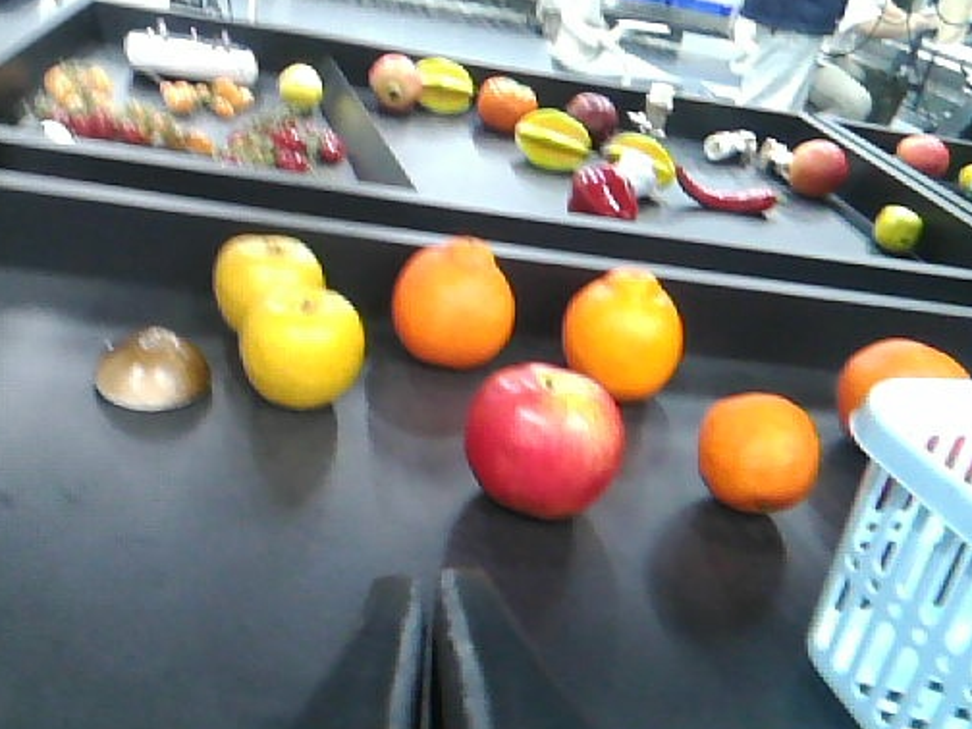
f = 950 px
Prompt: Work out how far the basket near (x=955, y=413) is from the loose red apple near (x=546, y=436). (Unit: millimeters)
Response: Straight line: 208mm.

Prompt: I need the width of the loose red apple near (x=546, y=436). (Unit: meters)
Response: Approximately 0.096m.

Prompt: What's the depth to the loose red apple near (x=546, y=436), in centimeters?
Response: Looks like 54.7cm.

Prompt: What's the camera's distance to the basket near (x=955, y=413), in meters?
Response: Around 0.477m.

